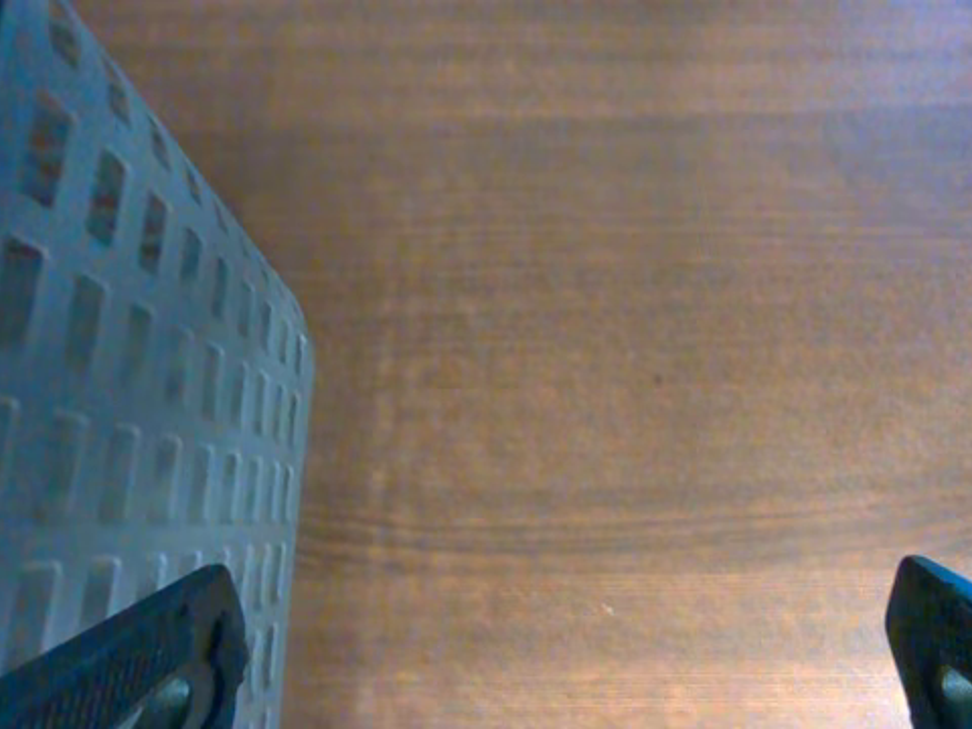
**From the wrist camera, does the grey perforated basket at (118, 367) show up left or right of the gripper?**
left

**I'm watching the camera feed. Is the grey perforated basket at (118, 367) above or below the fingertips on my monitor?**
above

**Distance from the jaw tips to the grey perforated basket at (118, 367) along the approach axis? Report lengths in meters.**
0.094

